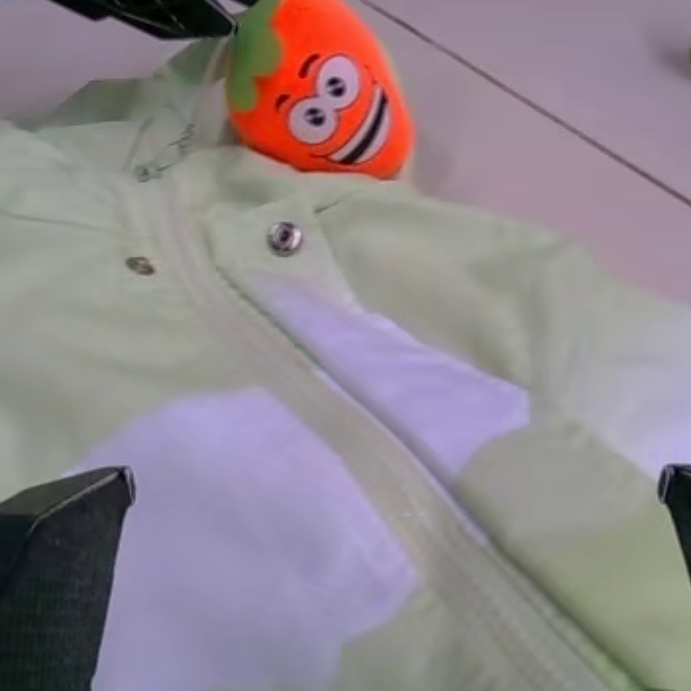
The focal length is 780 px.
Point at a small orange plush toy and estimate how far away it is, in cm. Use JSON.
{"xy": [317, 103], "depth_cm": 29.9}
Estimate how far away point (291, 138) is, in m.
0.308
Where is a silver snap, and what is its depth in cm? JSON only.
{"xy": [283, 236], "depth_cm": 28.7}
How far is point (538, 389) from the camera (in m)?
0.230
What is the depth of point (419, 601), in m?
0.171
